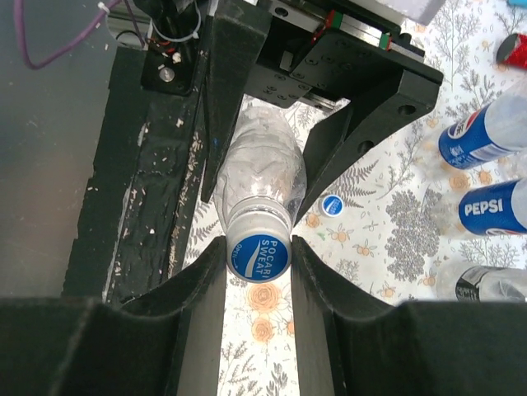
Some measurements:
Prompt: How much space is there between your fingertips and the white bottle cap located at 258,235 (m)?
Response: 0.014

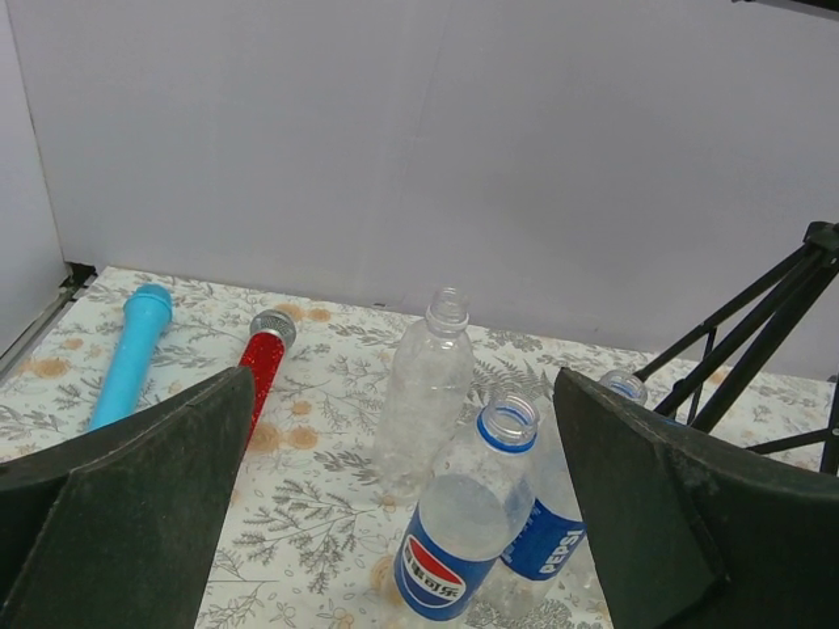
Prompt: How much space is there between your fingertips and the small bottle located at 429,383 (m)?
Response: 0.243

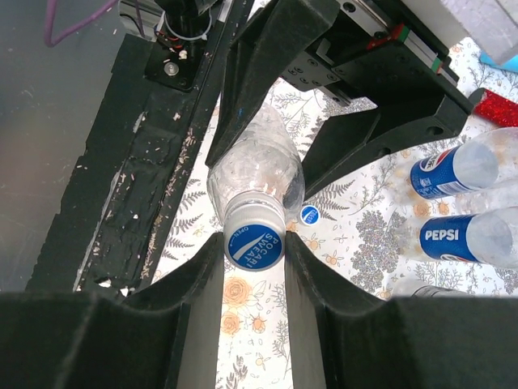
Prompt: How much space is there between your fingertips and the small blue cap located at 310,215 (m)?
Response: 0.301

